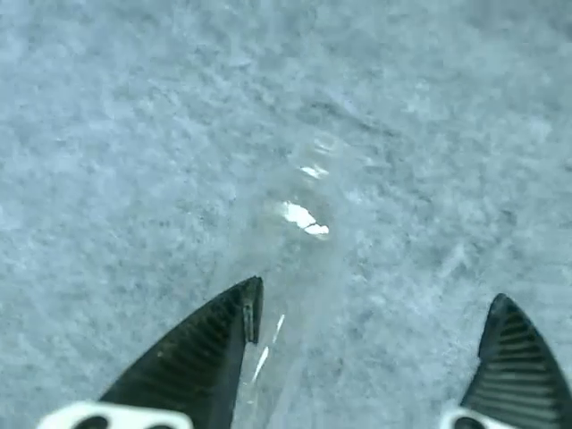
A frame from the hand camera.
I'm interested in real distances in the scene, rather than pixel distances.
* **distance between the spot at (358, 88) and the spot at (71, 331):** 154 millimetres
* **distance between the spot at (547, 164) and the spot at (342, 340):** 100 millimetres
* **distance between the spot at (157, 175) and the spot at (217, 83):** 42 millimetres
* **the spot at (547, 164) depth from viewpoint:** 143 millimetres
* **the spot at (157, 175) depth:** 157 millimetres
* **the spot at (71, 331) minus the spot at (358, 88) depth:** 29 millimetres
